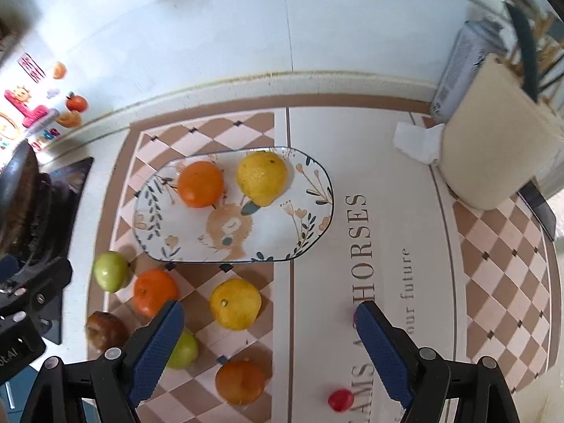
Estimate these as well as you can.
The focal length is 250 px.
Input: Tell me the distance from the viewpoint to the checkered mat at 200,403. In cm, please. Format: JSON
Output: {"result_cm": 25.6}
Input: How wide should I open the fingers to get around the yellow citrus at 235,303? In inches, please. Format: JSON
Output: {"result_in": 2.1}
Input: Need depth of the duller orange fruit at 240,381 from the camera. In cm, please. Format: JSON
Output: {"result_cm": 21.9}
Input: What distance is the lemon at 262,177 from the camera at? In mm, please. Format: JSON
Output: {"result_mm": 273}
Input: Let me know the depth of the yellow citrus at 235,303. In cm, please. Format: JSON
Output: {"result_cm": 23.9}
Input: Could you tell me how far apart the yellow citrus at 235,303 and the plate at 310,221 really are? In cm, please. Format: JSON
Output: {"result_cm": 13.3}
